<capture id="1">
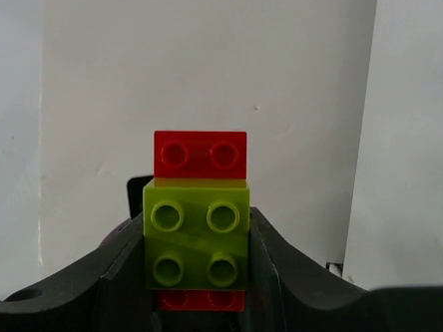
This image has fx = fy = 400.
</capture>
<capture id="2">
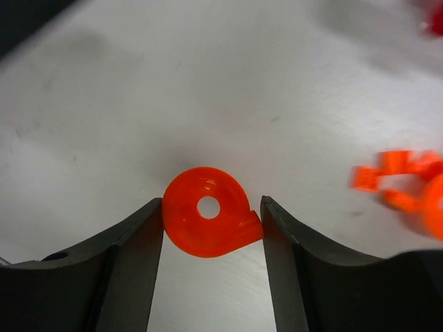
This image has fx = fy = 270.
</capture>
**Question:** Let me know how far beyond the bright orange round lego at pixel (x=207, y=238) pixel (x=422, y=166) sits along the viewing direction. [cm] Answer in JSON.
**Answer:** {"value_cm": 4.1}

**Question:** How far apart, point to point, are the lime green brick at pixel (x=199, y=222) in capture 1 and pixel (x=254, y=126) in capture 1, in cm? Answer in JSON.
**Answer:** {"value_cm": 59.4}

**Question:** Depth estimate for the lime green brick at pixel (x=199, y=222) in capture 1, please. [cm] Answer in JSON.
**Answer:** {"value_cm": 11.5}

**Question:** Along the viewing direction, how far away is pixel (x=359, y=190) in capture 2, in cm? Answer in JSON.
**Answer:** {"value_cm": 18.8}

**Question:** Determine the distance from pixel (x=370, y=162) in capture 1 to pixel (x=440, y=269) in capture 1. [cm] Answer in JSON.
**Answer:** {"value_cm": 23.0}

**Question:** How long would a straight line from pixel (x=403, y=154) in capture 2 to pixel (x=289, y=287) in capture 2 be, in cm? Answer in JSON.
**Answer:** {"value_cm": 14.1}

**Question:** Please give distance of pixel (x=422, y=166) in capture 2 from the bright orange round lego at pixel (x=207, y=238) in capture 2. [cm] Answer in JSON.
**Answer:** {"value_cm": 14.9}

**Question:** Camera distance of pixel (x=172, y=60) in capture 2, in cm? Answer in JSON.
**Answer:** {"value_cm": 20.1}

